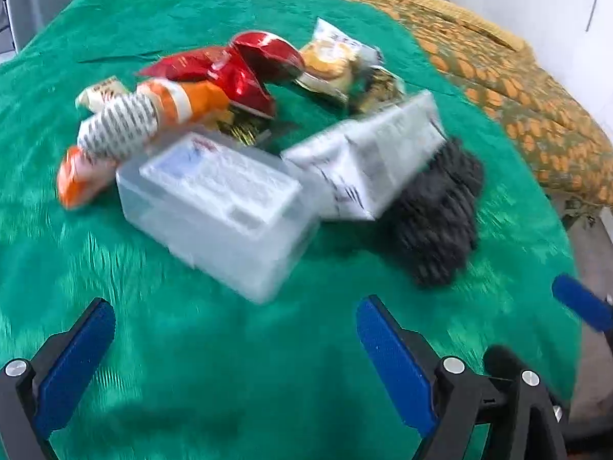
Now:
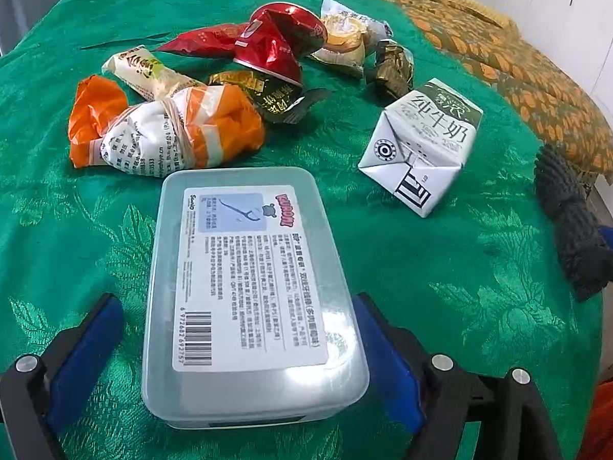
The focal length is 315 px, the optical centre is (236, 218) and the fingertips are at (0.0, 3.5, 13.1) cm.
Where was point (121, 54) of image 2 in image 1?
[96, 87]
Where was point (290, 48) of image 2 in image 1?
[258, 81]
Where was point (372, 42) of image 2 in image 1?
[362, 69]
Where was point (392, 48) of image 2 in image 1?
[381, 77]
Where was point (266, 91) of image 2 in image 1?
[234, 122]
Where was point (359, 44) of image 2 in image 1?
[344, 72]
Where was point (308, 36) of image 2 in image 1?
[282, 66]
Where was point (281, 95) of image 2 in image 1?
[248, 127]
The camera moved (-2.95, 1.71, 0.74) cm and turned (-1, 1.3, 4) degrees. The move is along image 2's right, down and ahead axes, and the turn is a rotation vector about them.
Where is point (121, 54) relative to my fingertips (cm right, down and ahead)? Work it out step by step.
Match in image 1: (96, 87)
Lens distortion: too large to triangulate
Depth: about 20.1 cm
Right of the camera: about -8.6 cm
Down from the camera: about -12.2 cm
Offset = (right, down, depth) - fingertips = (-8.6, -12.2, 20.1) - (0.0, 3.5, 13.1) = (-8.6, -15.7, 7.0) cm
Between the fingers? no
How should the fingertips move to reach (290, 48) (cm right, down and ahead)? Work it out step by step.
Match in image 1: (258, 81)
Lens distortion: too large to triangulate
Depth: about 17.6 cm
Right of the camera: about 3.4 cm
Down from the camera: about -10.7 cm
Offset = (right, down, depth) - fingertips = (3.4, -10.7, 17.6) - (0.0, 3.5, 13.1) = (3.4, -14.2, 4.5) cm
Between the fingers? no
